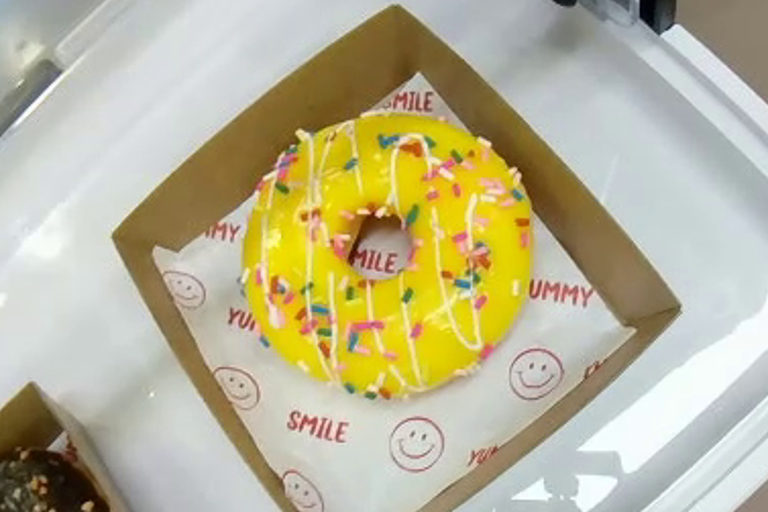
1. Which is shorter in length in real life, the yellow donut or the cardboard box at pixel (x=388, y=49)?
yellow donut
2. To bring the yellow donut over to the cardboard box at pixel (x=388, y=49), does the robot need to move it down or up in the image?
up
